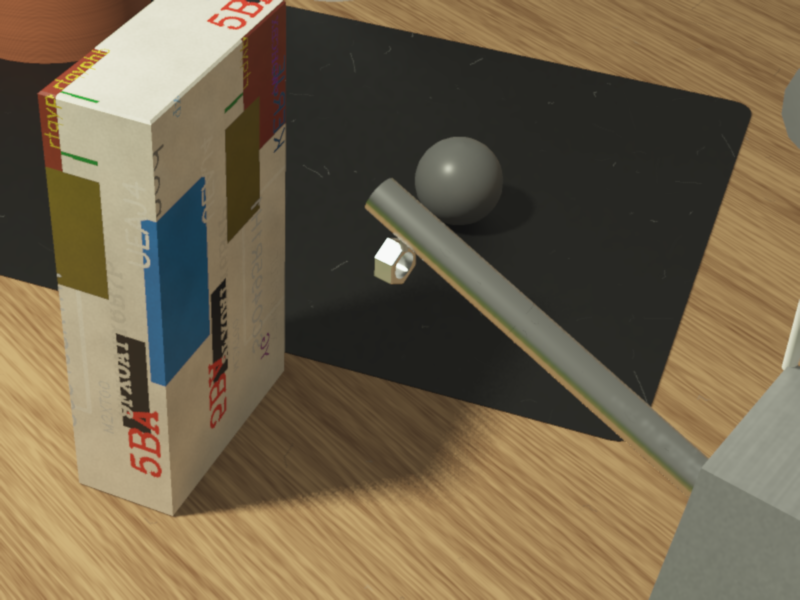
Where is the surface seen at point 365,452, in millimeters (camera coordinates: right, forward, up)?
(-13, 582, -58)

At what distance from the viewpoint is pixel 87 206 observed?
18.91 inches

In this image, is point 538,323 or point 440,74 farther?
point 440,74

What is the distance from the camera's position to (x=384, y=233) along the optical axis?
69.6cm

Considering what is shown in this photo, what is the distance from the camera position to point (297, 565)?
1.757 ft

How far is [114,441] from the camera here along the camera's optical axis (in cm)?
54.0

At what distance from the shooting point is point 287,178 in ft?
2.39

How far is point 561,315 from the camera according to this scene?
0.65 metres

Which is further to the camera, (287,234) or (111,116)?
(287,234)

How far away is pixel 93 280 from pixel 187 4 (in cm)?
9.7

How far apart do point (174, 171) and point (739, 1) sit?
1.714 ft

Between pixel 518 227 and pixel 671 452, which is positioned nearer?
pixel 671 452

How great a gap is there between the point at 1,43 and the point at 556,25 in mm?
303

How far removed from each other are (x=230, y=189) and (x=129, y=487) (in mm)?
116

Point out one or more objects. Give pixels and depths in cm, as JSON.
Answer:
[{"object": "box", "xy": [169, 238], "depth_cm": 48.4}]

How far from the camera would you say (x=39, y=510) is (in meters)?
0.55

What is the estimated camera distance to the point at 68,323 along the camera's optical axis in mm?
515

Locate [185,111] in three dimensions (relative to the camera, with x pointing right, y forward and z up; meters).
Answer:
(-0.065, 0.470, 0.058)
